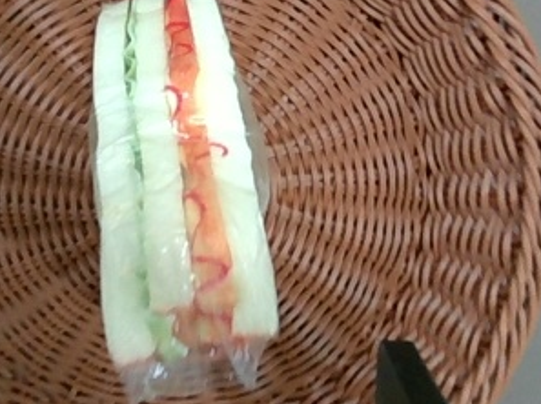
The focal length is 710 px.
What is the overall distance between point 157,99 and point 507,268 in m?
0.154

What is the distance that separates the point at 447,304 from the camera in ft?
1.004

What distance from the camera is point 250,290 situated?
199 millimetres

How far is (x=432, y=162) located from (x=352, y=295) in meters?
0.068

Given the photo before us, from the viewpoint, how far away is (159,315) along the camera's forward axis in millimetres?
194

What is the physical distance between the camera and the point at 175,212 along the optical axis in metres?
0.206

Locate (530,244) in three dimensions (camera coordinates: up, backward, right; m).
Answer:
(-0.015, -0.276, 0.098)

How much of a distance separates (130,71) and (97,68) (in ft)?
0.047

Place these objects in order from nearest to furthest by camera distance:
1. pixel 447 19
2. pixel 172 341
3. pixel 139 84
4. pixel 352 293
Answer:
1. pixel 172 341
2. pixel 139 84
3. pixel 447 19
4. pixel 352 293

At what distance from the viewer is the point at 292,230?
0.309 meters

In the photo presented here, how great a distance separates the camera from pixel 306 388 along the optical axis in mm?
324

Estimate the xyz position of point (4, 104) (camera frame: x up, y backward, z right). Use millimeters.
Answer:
(41, -286, -111)

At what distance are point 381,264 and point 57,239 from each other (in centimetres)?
14.1

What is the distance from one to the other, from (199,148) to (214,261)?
0.123 feet

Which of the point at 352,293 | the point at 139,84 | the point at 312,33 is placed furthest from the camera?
the point at 352,293

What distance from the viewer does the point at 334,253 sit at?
31.3cm

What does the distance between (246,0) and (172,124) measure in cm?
9.4

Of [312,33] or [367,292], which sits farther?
[367,292]

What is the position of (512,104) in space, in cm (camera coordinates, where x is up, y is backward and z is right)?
(3.7, -26.7, 9.0)

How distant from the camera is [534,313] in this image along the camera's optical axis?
28.3cm

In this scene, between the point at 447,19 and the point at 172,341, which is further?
the point at 447,19

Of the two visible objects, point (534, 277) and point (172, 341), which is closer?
point (172, 341)

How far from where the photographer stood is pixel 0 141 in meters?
0.289
